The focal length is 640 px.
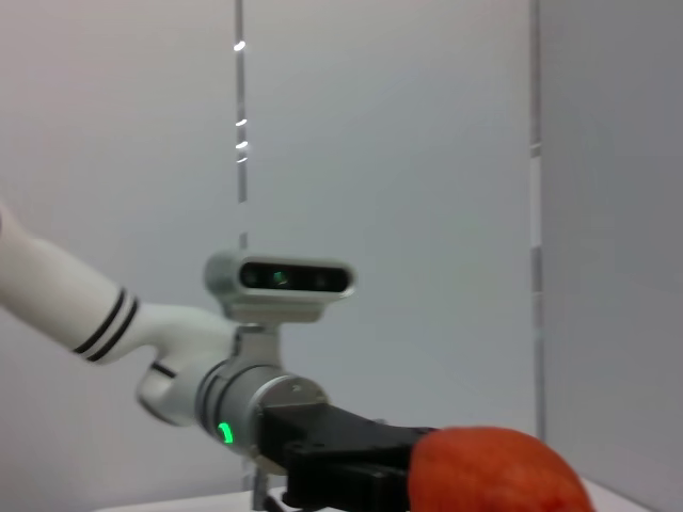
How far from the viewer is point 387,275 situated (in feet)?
2.831

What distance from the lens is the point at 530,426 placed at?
90.1 cm

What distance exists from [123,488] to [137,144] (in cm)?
42.4

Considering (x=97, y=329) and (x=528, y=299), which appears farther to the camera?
(x=528, y=299)

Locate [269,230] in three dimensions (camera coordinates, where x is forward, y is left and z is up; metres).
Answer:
(0.837, 0.103, 0.034)

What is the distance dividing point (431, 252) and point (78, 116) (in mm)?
477

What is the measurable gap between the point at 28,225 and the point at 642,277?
71.0 cm

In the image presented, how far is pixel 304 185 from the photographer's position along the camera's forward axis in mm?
844

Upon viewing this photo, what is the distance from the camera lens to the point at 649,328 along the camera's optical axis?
703 millimetres

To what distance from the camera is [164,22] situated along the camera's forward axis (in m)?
0.812

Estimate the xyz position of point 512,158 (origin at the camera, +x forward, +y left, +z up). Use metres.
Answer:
(0.890, -0.225, 0.136)

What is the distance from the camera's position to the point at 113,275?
802 mm

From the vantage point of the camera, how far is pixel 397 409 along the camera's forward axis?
0.867 meters

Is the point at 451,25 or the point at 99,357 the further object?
the point at 451,25

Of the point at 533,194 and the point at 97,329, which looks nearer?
the point at 97,329

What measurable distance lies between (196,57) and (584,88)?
0.484 m

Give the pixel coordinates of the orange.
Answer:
(491, 469)

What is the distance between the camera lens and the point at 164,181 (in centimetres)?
81.3
